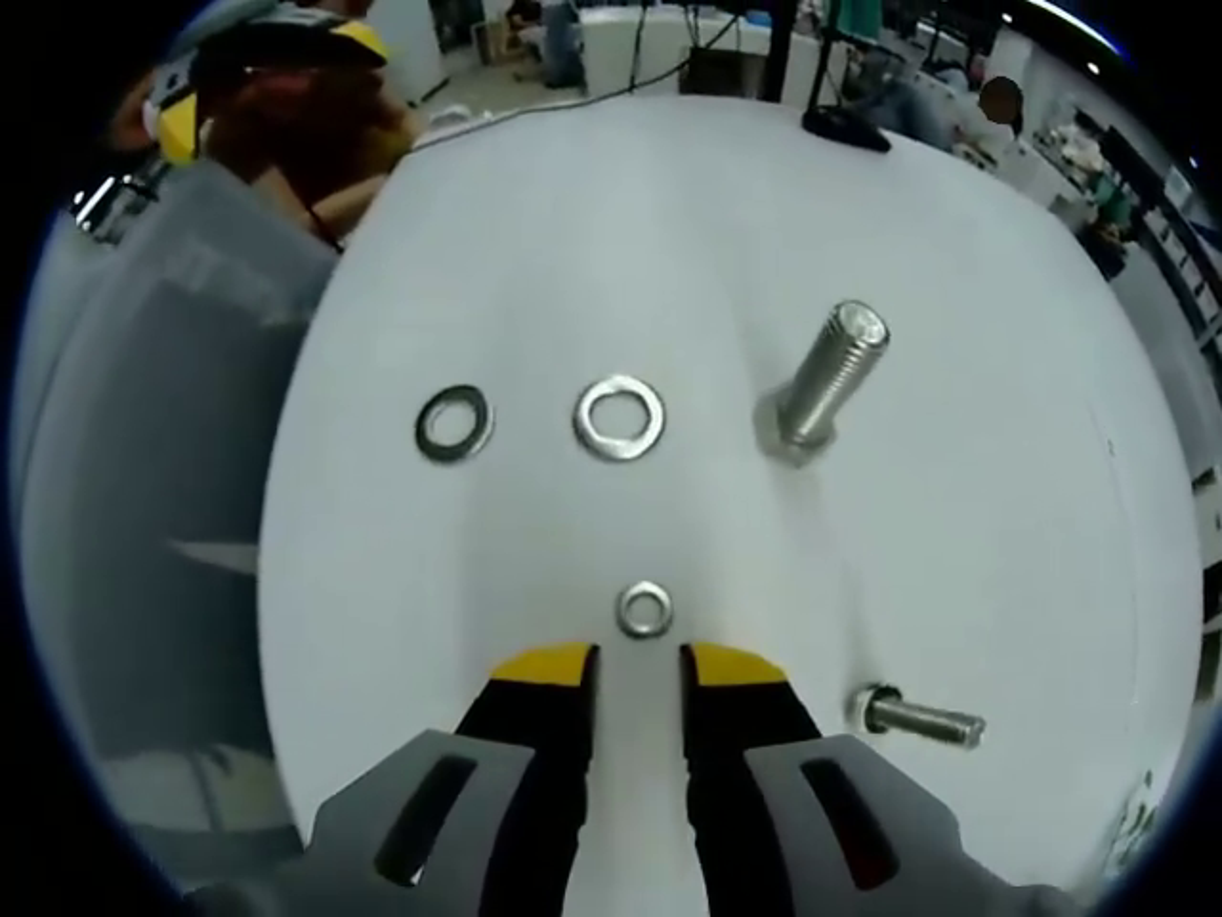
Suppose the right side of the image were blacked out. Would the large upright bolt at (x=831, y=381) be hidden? yes
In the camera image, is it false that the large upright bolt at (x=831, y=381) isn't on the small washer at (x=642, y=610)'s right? yes
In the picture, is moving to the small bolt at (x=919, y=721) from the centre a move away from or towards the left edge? away from
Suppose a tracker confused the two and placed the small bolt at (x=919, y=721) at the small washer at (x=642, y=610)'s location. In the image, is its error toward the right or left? left
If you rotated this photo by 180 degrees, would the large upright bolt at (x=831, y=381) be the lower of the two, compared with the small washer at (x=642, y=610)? yes
